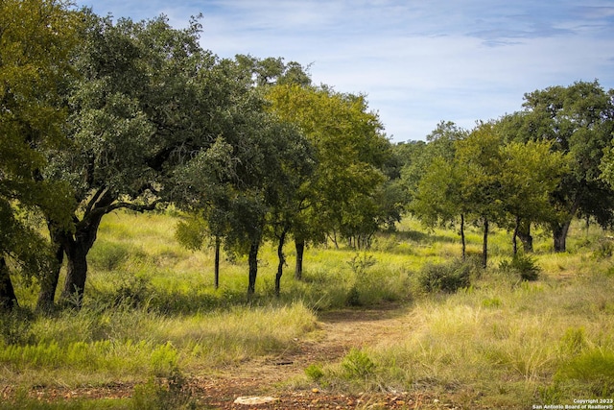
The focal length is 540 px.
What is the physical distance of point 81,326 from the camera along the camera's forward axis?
9859mm

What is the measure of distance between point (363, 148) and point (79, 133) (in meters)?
16.3

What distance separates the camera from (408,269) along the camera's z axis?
24438mm

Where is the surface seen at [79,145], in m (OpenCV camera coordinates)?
(-4.82, -1.26, 11.33)

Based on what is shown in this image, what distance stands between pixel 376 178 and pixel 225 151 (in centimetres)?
848

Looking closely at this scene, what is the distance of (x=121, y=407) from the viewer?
6.10 metres

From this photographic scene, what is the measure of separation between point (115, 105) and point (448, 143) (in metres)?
40.4

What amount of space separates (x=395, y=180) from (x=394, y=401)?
48988 mm

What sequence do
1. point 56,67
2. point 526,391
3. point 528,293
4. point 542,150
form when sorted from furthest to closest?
point 542,150
point 528,293
point 56,67
point 526,391

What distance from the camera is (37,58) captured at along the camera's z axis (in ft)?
33.0

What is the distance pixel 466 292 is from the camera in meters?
17.6

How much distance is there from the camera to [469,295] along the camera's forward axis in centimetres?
1591

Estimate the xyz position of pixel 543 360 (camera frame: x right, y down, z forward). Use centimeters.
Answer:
(351, 231, 796)

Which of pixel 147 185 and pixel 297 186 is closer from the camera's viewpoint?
pixel 147 185

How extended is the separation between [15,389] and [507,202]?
2201cm

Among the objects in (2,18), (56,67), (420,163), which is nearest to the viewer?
(2,18)

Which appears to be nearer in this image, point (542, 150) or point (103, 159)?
point (103, 159)

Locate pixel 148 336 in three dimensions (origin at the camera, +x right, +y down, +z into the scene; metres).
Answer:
(-2.90, 2.40, 9.77)

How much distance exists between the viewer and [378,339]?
1200cm

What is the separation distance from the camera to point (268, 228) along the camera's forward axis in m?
18.0

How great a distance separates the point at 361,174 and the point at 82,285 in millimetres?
9509

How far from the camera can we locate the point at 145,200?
1360 centimetres

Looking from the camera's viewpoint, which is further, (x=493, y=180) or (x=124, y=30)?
(x=493, y=180)
